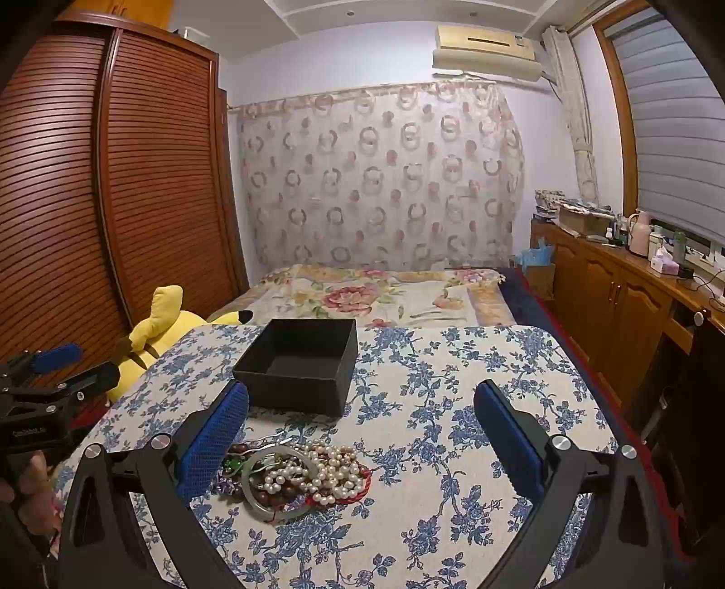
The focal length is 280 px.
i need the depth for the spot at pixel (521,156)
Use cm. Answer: I'd say 169.3 centimeters.
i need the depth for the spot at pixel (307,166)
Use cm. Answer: I'd say 201.4 centimeters.
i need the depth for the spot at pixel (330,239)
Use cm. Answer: I'd say 224.4 centimeters.
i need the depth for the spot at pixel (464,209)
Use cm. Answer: I'd say 197.1 centimeters.
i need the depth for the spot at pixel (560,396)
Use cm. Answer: I'd say 26.7 centimeters.
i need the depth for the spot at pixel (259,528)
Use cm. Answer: I'd say 17.1 centimeters.
